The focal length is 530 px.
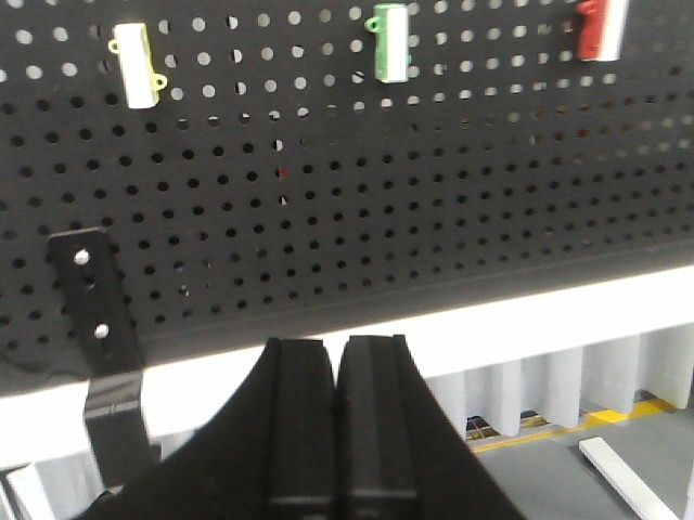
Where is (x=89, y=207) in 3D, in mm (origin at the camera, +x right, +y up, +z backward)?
(-133, 15, -288)

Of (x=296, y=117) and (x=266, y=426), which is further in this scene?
(x=296, y=117)

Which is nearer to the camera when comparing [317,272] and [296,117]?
[296,117]

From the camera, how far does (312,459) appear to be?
0.07 meters

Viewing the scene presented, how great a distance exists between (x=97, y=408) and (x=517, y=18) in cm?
33.1

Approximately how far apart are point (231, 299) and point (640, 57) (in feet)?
0.98

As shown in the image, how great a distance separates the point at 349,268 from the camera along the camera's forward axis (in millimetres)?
344

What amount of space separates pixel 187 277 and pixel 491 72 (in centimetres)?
21.9

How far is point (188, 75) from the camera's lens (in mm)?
274

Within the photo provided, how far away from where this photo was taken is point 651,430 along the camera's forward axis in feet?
4.55

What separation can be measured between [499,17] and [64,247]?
274 millimetres

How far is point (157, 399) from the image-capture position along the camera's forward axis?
32.9 cm

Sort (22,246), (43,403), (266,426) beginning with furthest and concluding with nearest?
(43,403)
(22,246)
(266,426)

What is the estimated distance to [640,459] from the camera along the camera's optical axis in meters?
1.32

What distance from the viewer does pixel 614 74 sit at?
33.9 cm

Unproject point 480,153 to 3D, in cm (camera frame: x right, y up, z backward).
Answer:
(9.2, 5.2, -34.0)

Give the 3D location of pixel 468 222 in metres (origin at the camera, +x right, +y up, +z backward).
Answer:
(0.088, 0.009, -0.355)

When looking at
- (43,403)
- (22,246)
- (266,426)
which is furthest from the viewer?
(43,403)

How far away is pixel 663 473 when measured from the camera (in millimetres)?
1274

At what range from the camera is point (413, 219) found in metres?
0.34

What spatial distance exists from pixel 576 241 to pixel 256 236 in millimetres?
227

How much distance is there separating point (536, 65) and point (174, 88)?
211 mm

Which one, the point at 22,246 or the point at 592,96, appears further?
the point at 592,96
